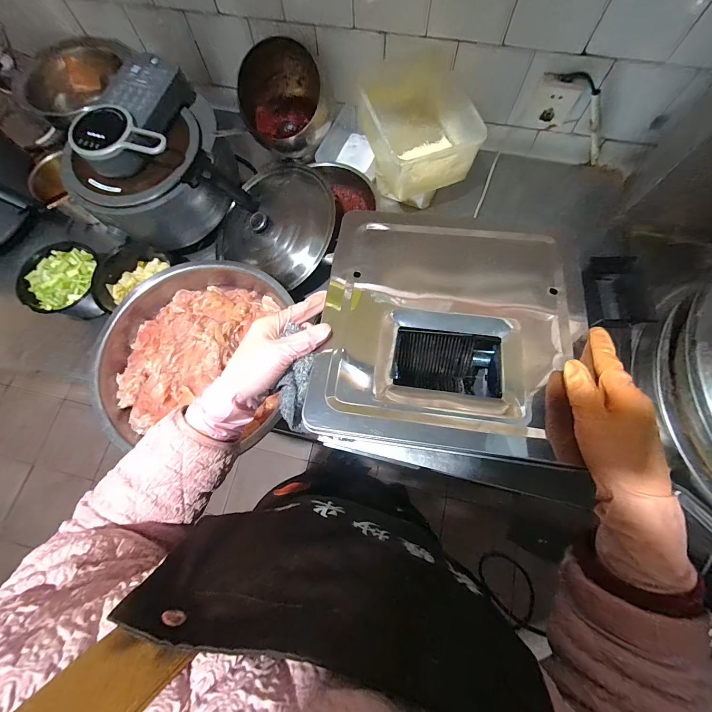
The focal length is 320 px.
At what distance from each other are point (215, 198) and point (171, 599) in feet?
2.413

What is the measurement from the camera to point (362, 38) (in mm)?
697

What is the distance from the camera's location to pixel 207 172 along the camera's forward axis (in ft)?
2.096

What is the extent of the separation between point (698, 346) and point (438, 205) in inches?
23.26

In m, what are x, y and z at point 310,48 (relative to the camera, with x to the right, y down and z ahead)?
(-0.103, -0.695, 0.727)

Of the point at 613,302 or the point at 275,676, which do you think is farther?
the point at 613,302

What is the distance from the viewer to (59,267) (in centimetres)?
68.6

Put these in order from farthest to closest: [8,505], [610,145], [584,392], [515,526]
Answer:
[8,505] > [515,526] > [610,145] > [584,392]

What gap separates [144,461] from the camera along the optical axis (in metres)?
0.320

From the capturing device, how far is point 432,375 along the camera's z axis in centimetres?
42.2

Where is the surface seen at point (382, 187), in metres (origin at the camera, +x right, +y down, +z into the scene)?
(0.065, -0.414, 0.790)

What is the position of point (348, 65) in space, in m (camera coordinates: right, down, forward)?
(-0.018, -0.668, 0.739)

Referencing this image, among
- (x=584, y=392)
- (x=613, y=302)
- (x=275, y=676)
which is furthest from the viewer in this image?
(x=613, y=302)

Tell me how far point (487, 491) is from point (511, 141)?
1.149m

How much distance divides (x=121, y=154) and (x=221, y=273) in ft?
0.882

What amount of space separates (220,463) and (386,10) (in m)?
0.905

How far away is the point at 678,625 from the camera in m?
0.231

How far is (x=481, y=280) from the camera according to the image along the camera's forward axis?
0.776 metres

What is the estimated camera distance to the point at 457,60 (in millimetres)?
692

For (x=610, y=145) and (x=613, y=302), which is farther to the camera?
(x=610, y=145)

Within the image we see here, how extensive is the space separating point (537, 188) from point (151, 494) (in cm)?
98.8

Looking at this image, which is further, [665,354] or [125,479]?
[665,354]

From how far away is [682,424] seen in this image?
636 millimetres
